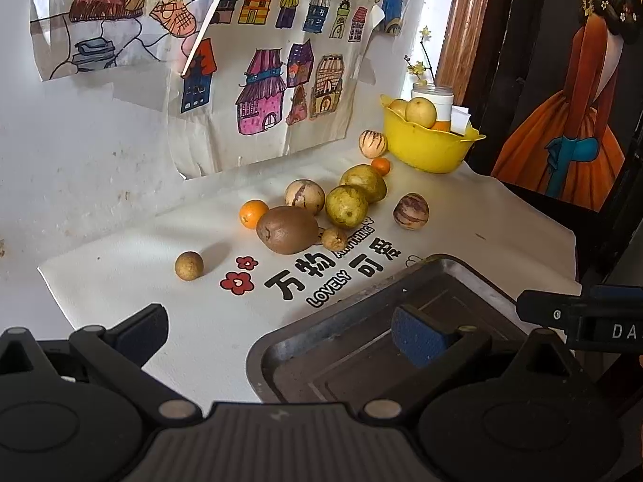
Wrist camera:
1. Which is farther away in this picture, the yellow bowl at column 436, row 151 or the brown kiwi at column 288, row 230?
The yellow bowl
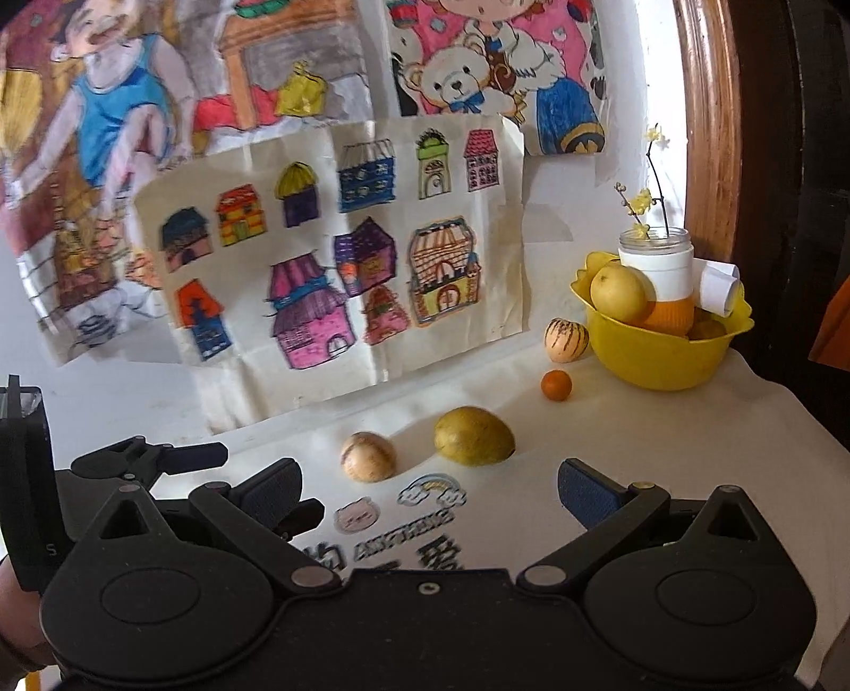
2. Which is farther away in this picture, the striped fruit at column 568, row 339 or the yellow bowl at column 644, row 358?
The striped fruit
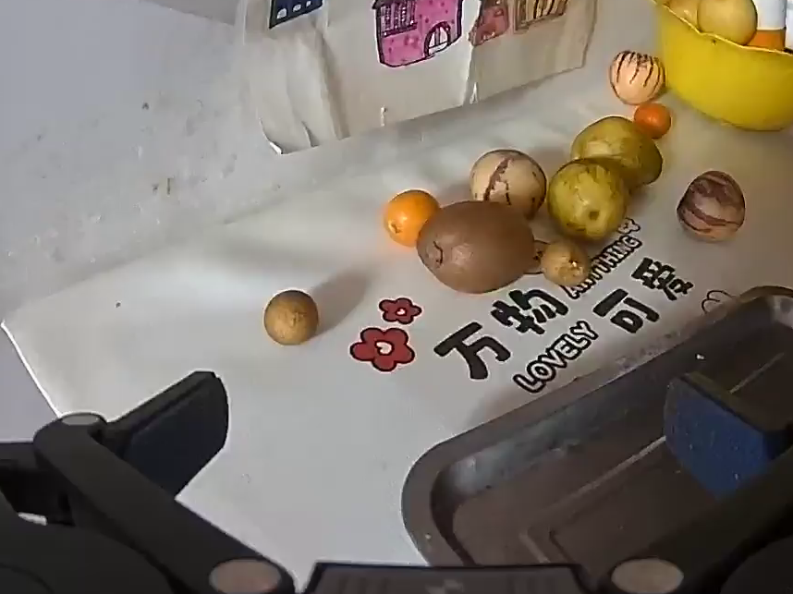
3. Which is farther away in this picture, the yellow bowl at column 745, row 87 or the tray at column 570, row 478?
The yellow bowl
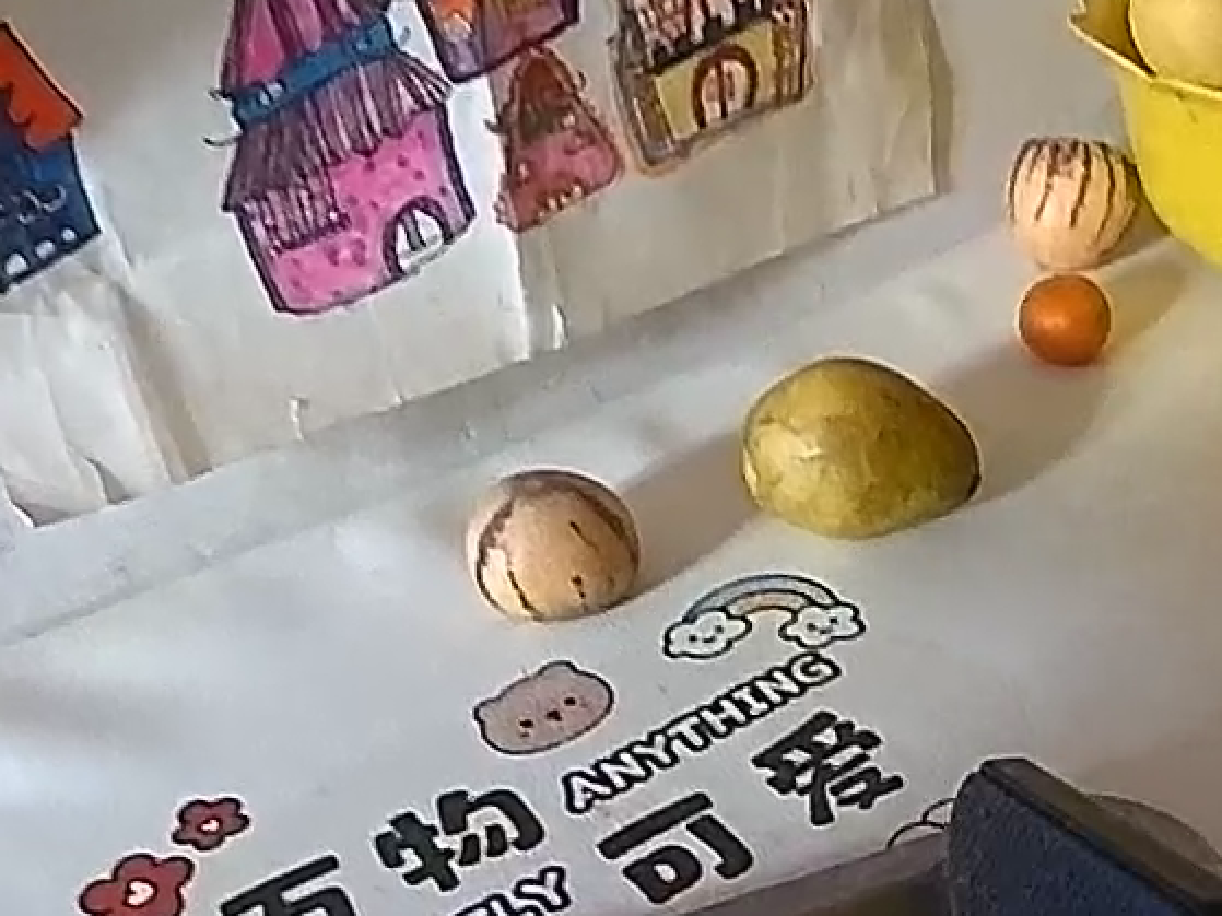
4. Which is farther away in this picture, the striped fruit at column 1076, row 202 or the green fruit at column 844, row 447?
The striped fruit
